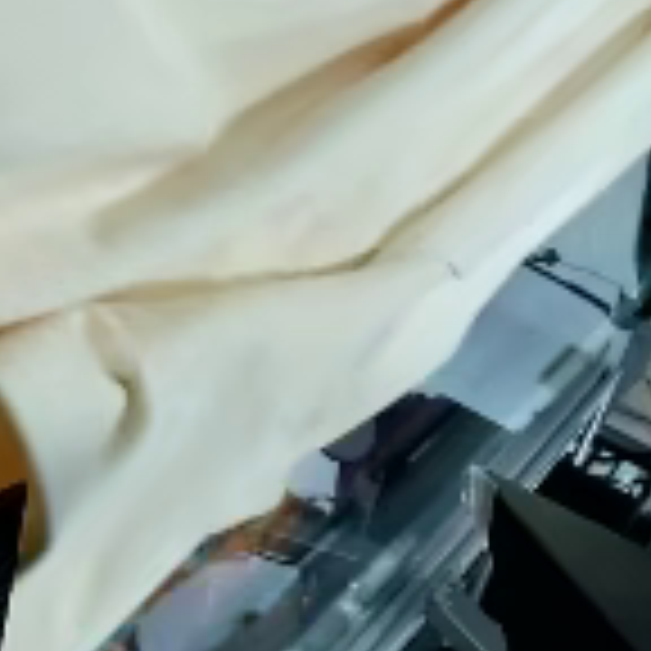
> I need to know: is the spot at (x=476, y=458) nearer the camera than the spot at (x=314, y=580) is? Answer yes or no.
No
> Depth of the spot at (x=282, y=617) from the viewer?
51.8 cm
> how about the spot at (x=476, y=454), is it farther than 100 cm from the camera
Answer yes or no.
No
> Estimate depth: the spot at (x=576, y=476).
84.3 cm
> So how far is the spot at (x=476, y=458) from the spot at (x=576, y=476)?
18.9 cm
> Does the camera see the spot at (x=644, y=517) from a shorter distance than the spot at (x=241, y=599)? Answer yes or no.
No
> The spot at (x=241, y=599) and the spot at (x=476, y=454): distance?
25.3 cm
